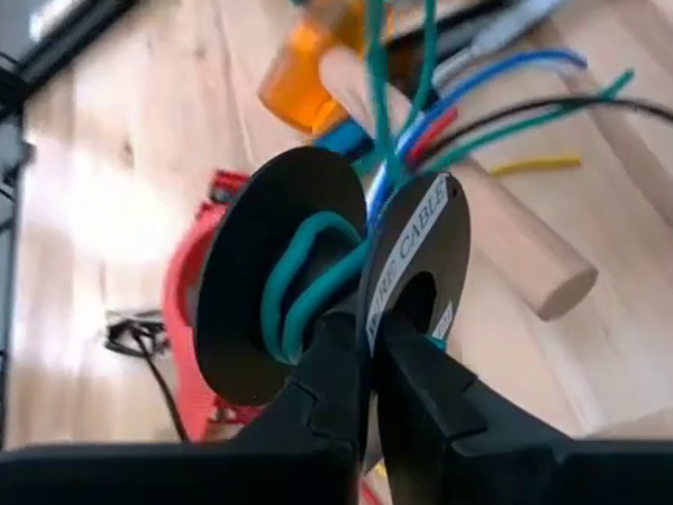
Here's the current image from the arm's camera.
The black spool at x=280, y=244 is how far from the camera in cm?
Depth: 12.8cm.

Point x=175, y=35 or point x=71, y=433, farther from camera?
It would be point x=175, y=35.

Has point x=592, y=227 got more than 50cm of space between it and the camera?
nope

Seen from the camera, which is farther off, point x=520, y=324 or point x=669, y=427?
Point x=520, y=324 is farther.

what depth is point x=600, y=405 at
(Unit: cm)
Close to 23.3cm.

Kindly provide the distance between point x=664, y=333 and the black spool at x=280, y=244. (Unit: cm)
Approximately 19.4cm.

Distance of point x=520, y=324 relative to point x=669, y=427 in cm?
I'd say 7.4cm.

